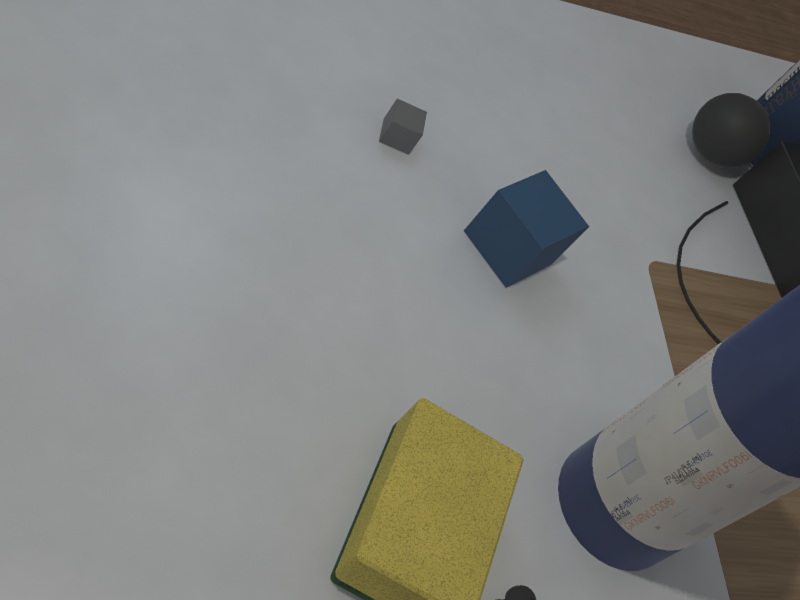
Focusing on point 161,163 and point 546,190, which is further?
point 546,190

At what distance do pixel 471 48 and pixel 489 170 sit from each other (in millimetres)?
126

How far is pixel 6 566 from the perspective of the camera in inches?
21.27

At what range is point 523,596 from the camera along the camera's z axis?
0.654 meters

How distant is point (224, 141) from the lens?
738 millimetres

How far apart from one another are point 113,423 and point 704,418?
31.9cm

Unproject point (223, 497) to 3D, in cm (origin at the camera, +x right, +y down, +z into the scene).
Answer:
(-9.7, 10.8, 60.8)

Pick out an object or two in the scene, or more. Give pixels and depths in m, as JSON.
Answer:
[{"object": "block", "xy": [403, 126], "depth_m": 0.784}, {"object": "sponge", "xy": [429, 511], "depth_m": 0.612}]

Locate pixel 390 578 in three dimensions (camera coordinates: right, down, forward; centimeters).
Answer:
(-0.5, 14.7, 58.3)

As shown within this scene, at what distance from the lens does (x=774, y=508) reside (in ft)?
2.568

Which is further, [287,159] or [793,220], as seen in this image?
[793,220]

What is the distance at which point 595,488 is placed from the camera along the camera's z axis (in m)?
0.673

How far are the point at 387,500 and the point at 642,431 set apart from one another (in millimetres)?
155

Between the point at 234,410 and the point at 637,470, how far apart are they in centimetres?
23.5

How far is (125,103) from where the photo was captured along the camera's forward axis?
28.28 inches

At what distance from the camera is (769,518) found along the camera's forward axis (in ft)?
2.545

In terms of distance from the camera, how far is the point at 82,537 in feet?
1.848

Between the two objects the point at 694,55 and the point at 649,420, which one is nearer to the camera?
the point at 649,420
